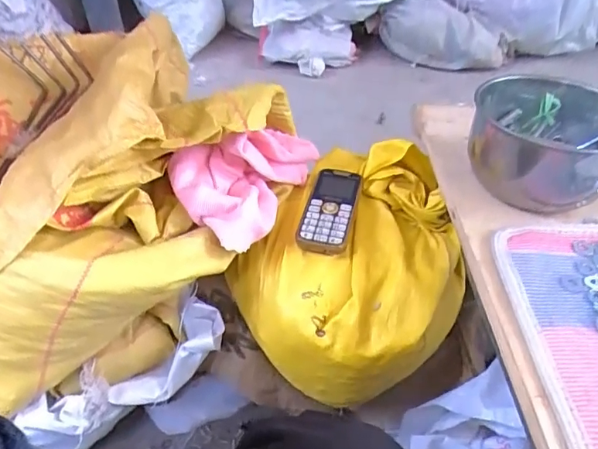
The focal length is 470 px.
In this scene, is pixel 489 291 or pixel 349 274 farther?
pixel 349 274

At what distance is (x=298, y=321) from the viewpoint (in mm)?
497

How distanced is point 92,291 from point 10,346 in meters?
0.118

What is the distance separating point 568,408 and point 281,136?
0.425 m

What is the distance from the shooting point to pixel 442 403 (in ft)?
1.715

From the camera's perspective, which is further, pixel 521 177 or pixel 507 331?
pixel 521 177

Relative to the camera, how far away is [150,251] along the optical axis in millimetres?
481

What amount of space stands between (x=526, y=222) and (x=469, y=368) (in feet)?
0.624

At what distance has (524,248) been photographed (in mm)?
440

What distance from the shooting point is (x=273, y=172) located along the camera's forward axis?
1.850 ft

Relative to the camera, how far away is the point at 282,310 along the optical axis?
0.509 m

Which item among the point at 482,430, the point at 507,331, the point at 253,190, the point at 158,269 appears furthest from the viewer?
the point at 482,430

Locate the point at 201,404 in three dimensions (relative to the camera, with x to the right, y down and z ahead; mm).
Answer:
(-150, 279, 744)

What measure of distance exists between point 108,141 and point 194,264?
0.142 meters

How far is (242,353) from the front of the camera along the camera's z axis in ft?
1.877

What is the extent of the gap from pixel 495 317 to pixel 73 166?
0.396m

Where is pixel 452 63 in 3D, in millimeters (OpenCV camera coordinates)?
(671, -706, 2027)

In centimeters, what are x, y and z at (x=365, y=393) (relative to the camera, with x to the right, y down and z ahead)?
(7.5, 19.0, 52.6)

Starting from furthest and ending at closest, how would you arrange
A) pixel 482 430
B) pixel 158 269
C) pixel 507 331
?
pixel 482 430, pixel 158 269, pixel 507 331

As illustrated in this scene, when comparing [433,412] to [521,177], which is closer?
[521,177]

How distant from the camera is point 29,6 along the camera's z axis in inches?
61.52

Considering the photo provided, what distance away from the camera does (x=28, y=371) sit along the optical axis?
52.3 cm

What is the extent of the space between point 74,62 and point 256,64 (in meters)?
1.232
